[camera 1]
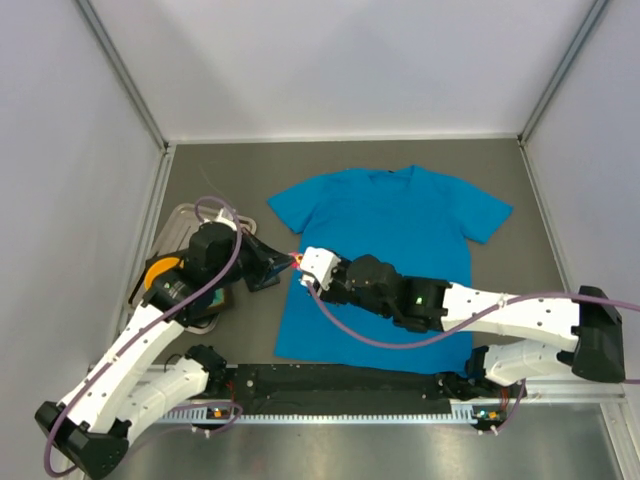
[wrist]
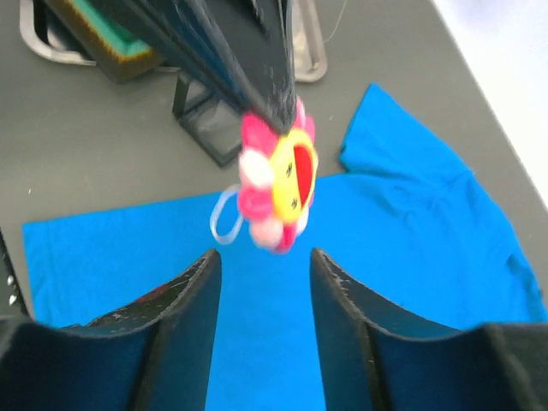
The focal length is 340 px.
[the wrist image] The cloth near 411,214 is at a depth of 0.439 m.
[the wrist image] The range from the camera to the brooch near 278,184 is 0.135 m.
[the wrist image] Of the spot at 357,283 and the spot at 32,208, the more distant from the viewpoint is the spot at 32,208.
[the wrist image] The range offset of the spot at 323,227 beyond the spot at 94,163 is 0.065 m.
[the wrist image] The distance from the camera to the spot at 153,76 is 0.374 m.
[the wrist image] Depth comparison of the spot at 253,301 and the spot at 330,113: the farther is the spot at 330,113.
